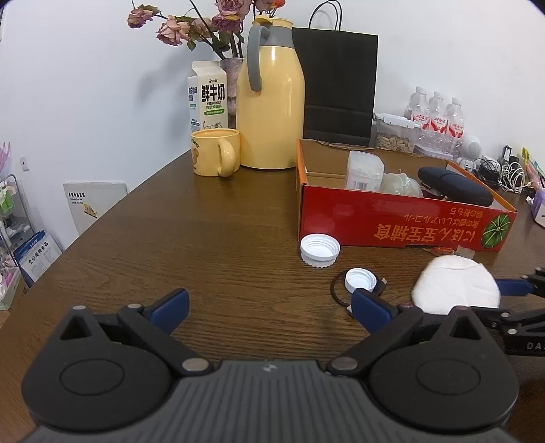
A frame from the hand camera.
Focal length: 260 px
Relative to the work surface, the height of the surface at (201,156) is 0.04 metres.
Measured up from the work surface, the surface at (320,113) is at 0.10 metres.
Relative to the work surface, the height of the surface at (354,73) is 0.21 metres.
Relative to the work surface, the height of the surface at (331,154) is 0.05 metres.
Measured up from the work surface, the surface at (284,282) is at 0.00 metres.
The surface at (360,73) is 0.22 metres above the work surface.
